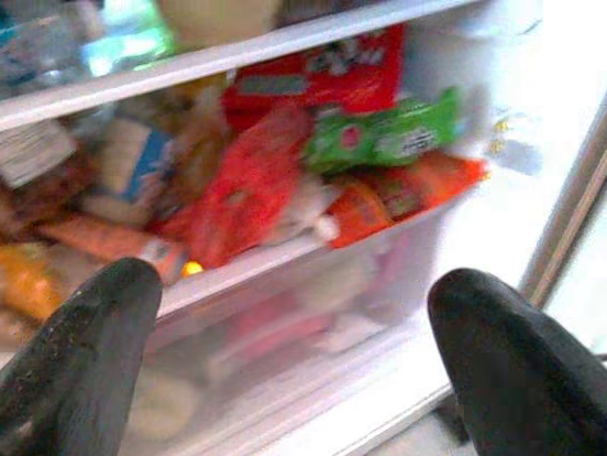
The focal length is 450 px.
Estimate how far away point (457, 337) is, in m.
0.091
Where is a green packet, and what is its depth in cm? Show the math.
Location: (382, 127)
Opposite edges: (302, 154), (459, 119)
Size in the image = √((459 - 302)² + (154 - 119)²) = 161 px
True size ≈ 17.1 cm
Distance = focal length × true size / size in the image = 450 × 17.1 / 161 = 47.8 cm
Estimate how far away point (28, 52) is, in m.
0.329
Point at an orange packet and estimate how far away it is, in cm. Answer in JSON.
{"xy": [398, 192], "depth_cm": 51.0}
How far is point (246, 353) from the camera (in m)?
0.615
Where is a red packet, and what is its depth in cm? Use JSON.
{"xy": [240, 198], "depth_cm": 45.4}
